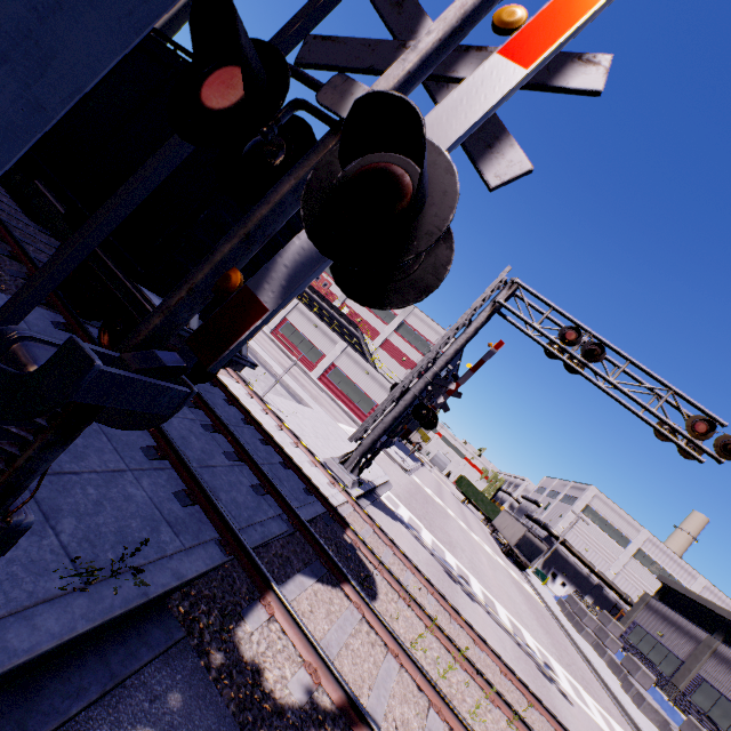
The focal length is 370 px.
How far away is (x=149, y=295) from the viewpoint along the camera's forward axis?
583 centimetres

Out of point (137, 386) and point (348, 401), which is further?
point (348, 401)

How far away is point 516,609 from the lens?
1892cm

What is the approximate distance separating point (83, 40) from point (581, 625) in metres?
41.2

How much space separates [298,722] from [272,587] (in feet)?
4.27

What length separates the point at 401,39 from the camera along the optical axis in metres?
2.45

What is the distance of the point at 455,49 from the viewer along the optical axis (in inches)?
90.4

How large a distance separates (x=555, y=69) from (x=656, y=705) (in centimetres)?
3227

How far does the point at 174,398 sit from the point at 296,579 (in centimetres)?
438

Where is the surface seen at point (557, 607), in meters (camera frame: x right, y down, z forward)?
(18.56, 23.30, 35.25)

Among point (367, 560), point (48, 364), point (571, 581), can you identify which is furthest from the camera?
point (571, 581)

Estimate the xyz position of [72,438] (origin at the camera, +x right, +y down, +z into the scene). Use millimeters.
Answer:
(-1645, 407, 2053)

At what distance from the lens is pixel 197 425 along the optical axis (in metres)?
7.08

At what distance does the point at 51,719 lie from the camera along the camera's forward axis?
2359 millimetres

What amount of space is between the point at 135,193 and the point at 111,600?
4330 mm

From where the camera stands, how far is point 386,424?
12.4 meters

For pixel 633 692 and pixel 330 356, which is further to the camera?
pixel 330 356

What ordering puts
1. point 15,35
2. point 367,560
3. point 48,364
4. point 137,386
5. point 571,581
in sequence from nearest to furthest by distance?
point 48,364 → point 137,386 → point 15,35 → point 367,560 → point 571,581

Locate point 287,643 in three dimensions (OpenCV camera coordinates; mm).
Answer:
(-914, 3249, 4270)

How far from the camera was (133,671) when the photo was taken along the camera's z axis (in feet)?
9.68

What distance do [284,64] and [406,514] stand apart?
1751 cm

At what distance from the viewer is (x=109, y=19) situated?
375 cm

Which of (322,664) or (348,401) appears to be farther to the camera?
(348,401)
